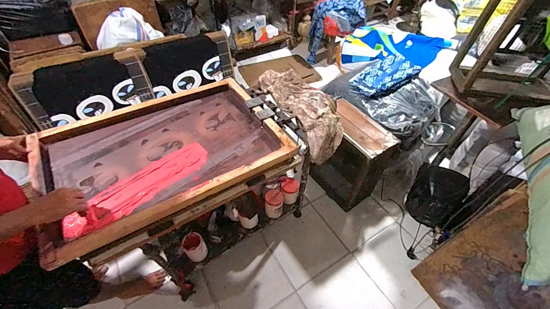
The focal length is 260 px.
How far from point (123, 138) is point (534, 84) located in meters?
2.06

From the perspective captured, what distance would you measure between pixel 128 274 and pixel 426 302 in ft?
5.46

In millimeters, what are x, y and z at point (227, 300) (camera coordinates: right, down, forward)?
(-262, 799, 1418)

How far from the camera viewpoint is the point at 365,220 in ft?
5.98

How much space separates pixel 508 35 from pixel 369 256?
1299 mm

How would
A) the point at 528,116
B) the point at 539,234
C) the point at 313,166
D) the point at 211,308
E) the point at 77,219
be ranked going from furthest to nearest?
the point at 313,166 > the point at 211,308 > the point at 528,116 > the point at 77,219 > the point at 539,234

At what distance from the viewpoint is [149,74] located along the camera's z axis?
83.65 inches

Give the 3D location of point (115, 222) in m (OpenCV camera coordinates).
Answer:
(-0.504, 0.215, 0.817)

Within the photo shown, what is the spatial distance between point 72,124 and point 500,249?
6.053ft

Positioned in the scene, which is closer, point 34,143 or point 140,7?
point 34,143

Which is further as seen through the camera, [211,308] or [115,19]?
[115,19]

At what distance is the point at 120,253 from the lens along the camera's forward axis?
843 mm

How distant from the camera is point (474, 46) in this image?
83.76 inches

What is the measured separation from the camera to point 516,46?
4.062ft

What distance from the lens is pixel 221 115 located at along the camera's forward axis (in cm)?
120.3

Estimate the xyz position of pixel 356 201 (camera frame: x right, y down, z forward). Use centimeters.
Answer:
(53.3, 30.9, 168.7)

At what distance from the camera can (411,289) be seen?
1.44 meters

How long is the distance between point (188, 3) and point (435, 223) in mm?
2578

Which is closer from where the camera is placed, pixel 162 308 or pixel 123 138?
pixel 123 138

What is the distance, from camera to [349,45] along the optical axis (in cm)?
219.2

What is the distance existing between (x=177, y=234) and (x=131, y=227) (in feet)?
2.16

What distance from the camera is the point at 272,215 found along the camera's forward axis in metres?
1.49

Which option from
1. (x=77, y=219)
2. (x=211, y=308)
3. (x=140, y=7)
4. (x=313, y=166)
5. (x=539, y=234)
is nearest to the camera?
(x=539, y=234)
